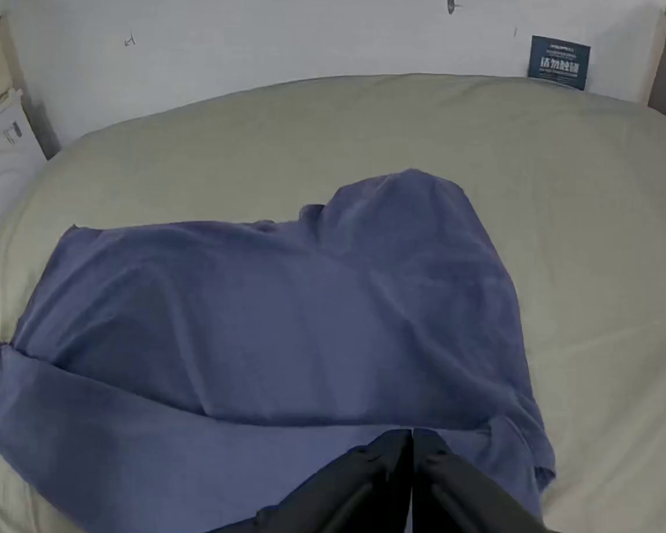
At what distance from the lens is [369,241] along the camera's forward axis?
0.231m

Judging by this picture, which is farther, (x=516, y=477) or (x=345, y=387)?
(x=345, y=387)

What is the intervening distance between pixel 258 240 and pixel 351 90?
0.556 metres

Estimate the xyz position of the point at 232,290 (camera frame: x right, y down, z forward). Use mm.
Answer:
(-77, 17, 248)

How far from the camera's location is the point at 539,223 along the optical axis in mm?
289

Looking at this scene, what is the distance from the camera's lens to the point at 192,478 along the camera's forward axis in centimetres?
18.9

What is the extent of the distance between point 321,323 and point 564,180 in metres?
0.343

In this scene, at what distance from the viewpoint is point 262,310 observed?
0.237 meters

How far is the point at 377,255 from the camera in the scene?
227mm

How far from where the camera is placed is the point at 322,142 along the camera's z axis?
0.485 metres

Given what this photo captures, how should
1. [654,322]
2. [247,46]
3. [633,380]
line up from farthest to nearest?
[247,46] → [654,322] → [633,380]

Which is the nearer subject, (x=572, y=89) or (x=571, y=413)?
(x=571, y=413)

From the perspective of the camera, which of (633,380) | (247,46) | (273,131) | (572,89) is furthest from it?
(247,46)

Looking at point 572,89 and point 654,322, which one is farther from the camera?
point 572,89

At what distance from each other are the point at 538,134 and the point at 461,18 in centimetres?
48.0

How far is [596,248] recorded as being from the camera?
0.824 feet

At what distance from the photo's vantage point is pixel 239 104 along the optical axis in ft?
2.441

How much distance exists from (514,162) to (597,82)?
67.2 cm

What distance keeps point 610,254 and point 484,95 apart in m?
0.459

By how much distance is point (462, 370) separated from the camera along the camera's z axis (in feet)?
0.576

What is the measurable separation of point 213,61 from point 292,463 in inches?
40.85

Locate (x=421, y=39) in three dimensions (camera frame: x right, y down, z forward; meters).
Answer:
(0.194, -0.593, 0.706)

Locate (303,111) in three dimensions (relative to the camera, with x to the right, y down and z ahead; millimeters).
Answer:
(-69, -303, 611)
